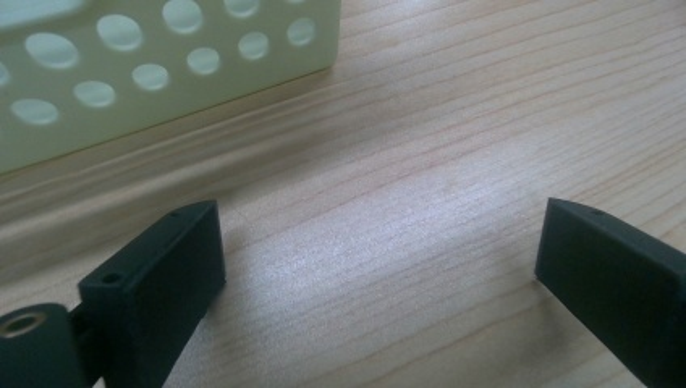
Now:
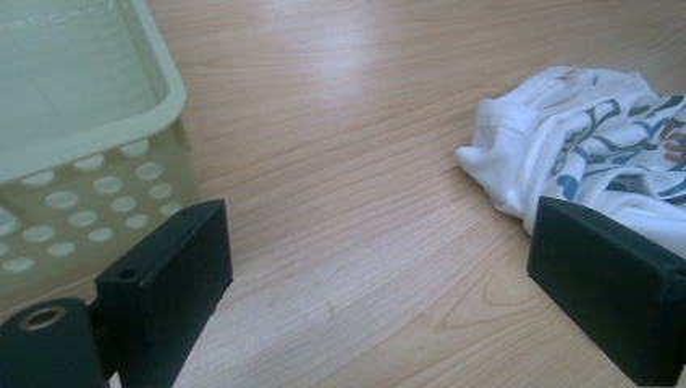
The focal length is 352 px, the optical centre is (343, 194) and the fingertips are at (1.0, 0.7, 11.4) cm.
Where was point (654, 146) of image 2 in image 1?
out of view
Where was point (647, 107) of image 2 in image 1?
out of view
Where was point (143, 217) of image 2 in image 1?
[262, 38]
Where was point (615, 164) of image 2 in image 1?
out of view
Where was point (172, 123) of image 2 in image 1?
out of view
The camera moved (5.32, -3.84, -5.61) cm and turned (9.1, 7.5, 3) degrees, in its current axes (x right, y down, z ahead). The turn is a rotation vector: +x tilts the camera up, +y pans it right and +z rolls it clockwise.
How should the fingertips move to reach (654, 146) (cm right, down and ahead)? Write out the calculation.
Same point in image 1: out of view, so can't triangulate
Depth by eye ≈ 20.4 cm
Right of the camera ≈ 18.2 cm
Down from the camera ≈ -2.8 cm
From the fingertips = (right, down, depth) - fingertips = (18.2, -2.8, 20.4) - (1.0, 0.7, 11.4) = (17.2, -3.5, 9.0) cm
Between the fingers? no
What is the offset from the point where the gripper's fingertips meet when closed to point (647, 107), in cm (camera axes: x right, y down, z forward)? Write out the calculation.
Same point in image 1: out of view, so can't triangulate
Depth by eye ≈ 21.6 cm
Right of the camera ≈ 18.9 cm
Down from the camera ≈ -5.4 cm
From the fingertips = (right, down, depth) - fingertips = (18.9, -5.4, 21.6) - (1.0, 0.7, 11.4) = (17.9, -6.1, 10.2) cm
Between the fingers? no
